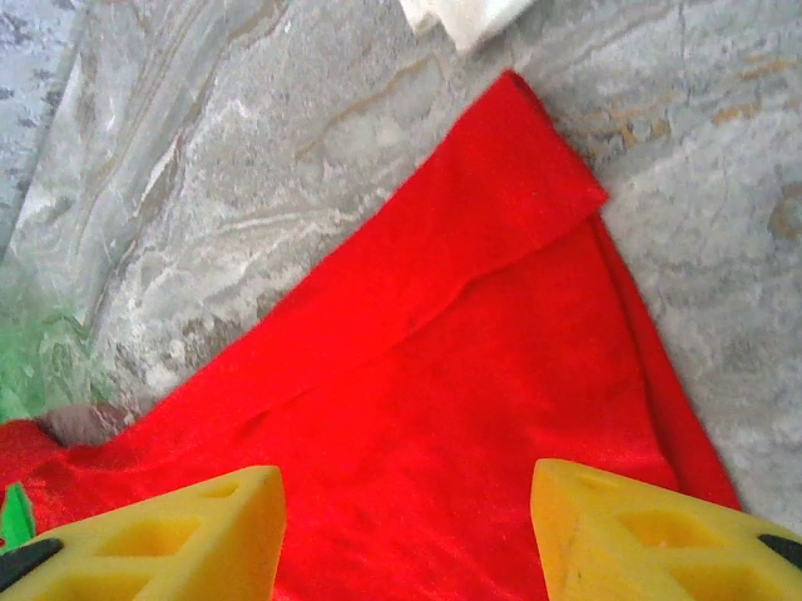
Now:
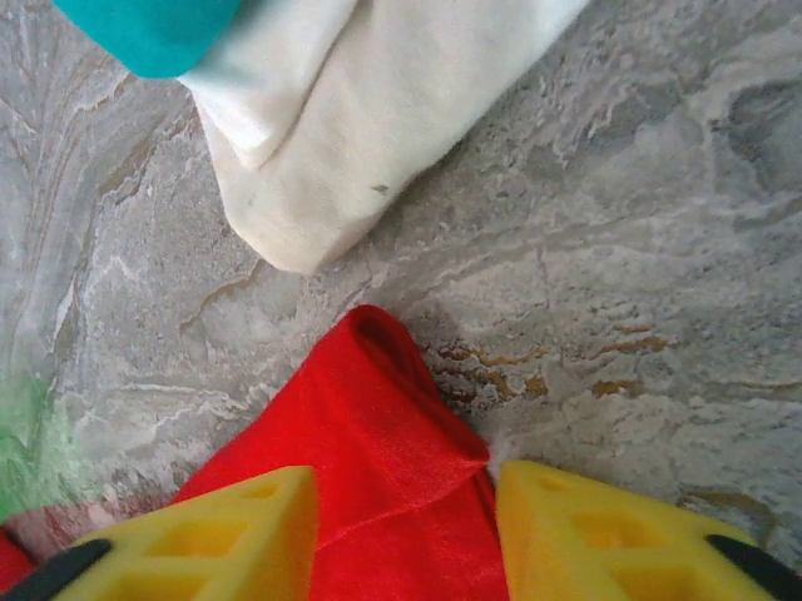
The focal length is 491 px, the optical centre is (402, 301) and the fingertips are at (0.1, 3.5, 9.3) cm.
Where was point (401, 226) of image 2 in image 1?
[551, 11]
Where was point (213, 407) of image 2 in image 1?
[319, 226]
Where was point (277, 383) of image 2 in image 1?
[396, 185]
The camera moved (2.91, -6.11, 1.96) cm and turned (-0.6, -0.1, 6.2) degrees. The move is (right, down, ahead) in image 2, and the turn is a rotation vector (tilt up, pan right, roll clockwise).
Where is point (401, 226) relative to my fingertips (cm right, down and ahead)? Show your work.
Same point in image 1: (551, 11)
Lens distortion: small
Without the rotation = (551, 11) rotated by (0.6, 0.1, -6.2) degrees = (520, -11)
Disparity in y = -11 - 226 = -237 px
Pixels from centre = -11 - 301 = -312 px
Depth = (focal length * move down - pixels from centre * move ahead) / disparity = (491 * (-6.11) - (-312) * 1.96) / (-237) = (-3000.01 - (-611.52)) / (-237) = -2388.49 / (-237) = 10.1 cm
Right of the camera = (x - centre x) * depth / focal length = (401 - 402) * 10.1 / 491 = 0.0 cm
Down from the camera = (y - centre y) * depth / focal length = (226 - 301) * 10.1 / 491 = -1.5 cm
From the fingertips = (right, down, depth) - fingertips = (0.0, -1.5, 10.1) - (0.1, 3.5, 9.3) = (-0.1, -5.0, 0.8) cm
If I closed now, would that point be between the fingertips? no
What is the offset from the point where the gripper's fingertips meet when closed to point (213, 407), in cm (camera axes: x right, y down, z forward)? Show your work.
Same point in image 1: (319, 226)
Lens distortion: small
Without the rotation = (319, 226) rotated by (0.6, 0.1, -6.2) degrees = (312, 230)
Disparity in y = 230 - 407 = -177 px
Pixels from centre = 230 - 301 = -71 px
Depth = (focal length * move down - pixels from centre * move ahead) / disparity = (491 * (-6.11) - (-71) * 1.96) / (-177) = (-3000.01 - (-139.16)) / (-177) = -2860.85 / (-177) = 16.2 cm
Right of the camera = (x - centre x) * depth / focal length = (213 - 402) * 16.2 / 491 = -6.2 cm
Down from the camera = (y - centre y) * depth / focal length = (407 - 301) * 16.2 / 491 = 3.5 cm
From the fingertips = (right, down, depth) - fingertips = (-6.2, 3.5, 16.2) - (0.1, 3.5, 9.3) = (-6.3, 0.0, 6.9) cm
If I closed now, would that point be between the fingertips? no
